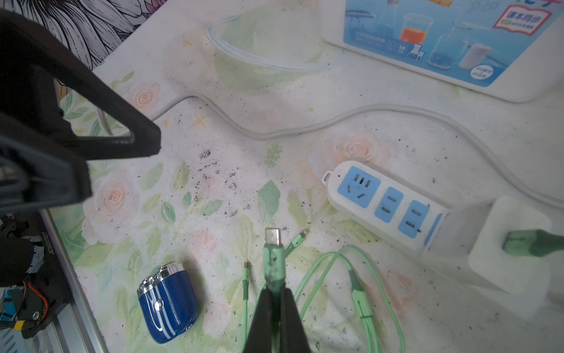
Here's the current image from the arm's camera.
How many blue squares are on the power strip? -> There are four blue squares on the power strip.
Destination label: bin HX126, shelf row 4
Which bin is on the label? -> Bin HX126
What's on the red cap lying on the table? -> The cap-like object is blue, not red.
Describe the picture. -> A dark gripper reaches over a floral-patterned tabletop holding a white power strip with blue squares, green and white cables, a blue cap-like object and a white container with a colorful label.
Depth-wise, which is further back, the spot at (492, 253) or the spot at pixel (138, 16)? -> The spot at pixel (138, 16).
